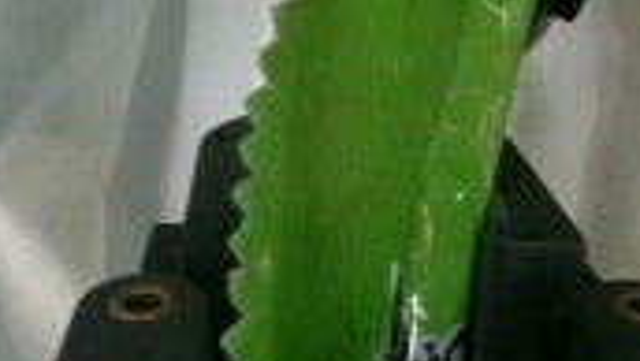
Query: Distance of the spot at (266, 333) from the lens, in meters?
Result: 0.074 m
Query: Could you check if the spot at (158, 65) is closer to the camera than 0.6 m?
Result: yes
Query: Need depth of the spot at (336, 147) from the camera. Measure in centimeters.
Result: 8.5 cm
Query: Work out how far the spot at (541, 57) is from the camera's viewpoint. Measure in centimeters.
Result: 24.1 cm
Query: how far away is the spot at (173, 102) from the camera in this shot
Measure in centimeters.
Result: 28.9 cm
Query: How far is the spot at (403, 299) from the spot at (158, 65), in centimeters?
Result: 22.3 cm
